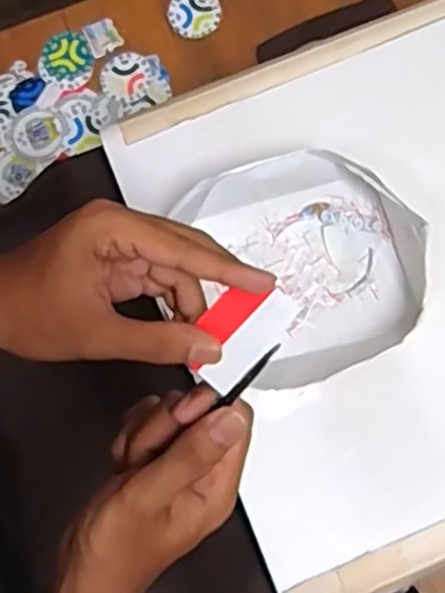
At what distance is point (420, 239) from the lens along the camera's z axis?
52.7 centimetres

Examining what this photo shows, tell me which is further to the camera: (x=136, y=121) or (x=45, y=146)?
(x=45, y=146)

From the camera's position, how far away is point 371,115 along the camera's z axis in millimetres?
595

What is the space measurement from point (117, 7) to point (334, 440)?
50.2 cm

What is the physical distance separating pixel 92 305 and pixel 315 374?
0.206 m

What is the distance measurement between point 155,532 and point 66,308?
0.392ft

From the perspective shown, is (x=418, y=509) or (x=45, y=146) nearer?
(x=418, y=509)

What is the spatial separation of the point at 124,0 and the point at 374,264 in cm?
42.1

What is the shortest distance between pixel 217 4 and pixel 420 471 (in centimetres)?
50.9

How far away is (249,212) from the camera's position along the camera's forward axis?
0.563m

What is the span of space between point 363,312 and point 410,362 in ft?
0.165

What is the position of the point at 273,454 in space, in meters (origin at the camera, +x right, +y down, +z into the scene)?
(0.036, 0.111, 0.559)

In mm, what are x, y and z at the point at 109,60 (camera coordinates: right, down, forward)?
(-121, -252, 742)

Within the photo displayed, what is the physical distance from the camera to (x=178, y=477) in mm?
381

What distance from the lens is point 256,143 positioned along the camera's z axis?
58.8 centimetres

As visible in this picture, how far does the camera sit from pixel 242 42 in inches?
30.19

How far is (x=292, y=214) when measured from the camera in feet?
1.862

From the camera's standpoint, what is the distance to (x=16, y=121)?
2.416 feet

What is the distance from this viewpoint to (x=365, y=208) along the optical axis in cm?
57.2

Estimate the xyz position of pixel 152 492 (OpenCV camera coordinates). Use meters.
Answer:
(-0.035, 0.094, 0.379)
